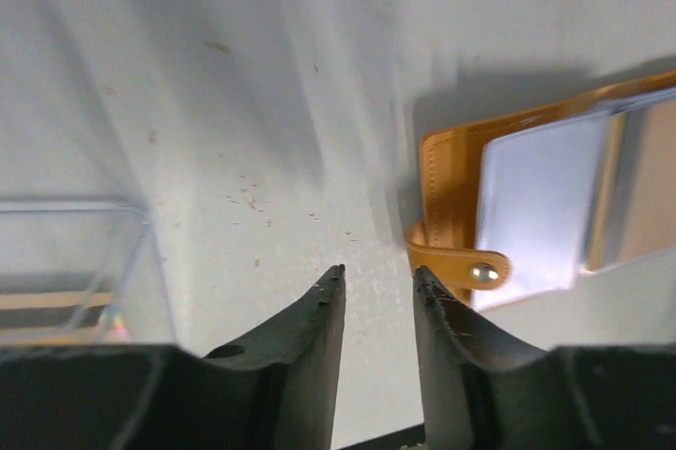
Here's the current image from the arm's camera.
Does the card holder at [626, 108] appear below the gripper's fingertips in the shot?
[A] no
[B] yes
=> [A] no
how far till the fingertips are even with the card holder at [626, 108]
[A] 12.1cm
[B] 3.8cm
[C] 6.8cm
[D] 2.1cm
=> [C] 6.8cm
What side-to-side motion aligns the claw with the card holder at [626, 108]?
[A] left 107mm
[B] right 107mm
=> [B] right 107mm
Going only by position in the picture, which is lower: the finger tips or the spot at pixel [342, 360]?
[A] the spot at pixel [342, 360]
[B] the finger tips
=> [A] the spot at pixel [342, 360]
